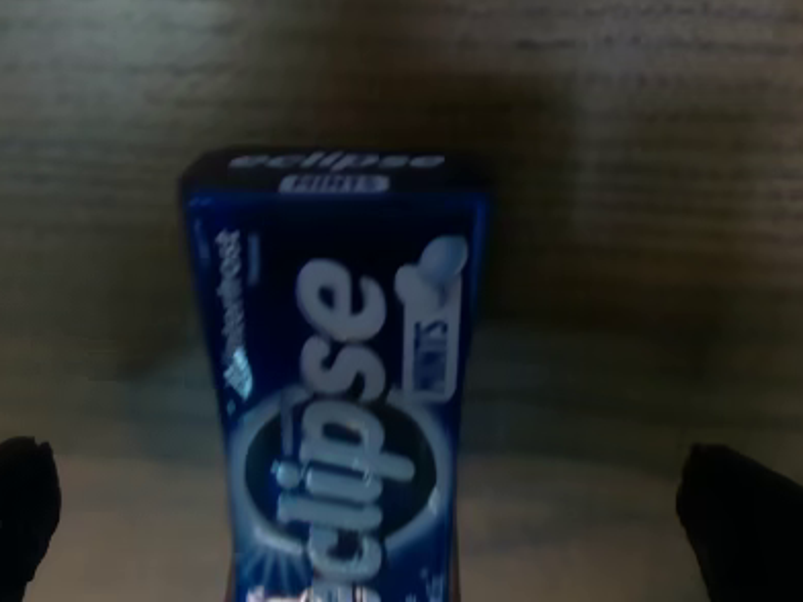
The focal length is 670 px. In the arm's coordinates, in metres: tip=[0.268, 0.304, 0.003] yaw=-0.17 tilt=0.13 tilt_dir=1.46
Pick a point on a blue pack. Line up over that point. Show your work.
Blue pack: at (334, 234)
Where the gripper would land: (377, 445)
Error right in the image ~ -0.006 m
Error up in the image ~ 0.036 m
Image right, in the arm's axes = (cos(yaw), sin(yaw)) = (cos(-0.17), sin(-0.17)) = (0.986, -0.169)
Image up, in the arm's axes = (-sin(yaw), cos(yaw)) = (0.169, 0.986)
Move = error right * image right + error up * image up = -0.006 * (0.986, -0.169) + 0.036 * (0.169, 0.986) = (0.000, 0.037) m
Target = tip + move = (0.268, 0.304) + (0.000, 0.037) = (0.268, 0.341) m
Length of the move = sqrt(0.000**2 + 0.037**2) = 0.037 m
Lined up to begin with (within 0.02 m)? 0.037 >= 0.02, so no
